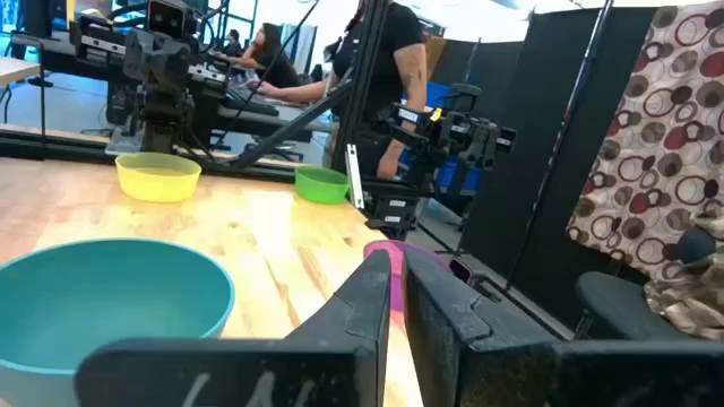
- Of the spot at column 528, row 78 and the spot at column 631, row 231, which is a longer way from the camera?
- The spot at column 528, row 78
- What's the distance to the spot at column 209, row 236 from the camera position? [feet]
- 1.6 feet
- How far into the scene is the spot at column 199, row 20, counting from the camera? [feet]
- 1.8 feet
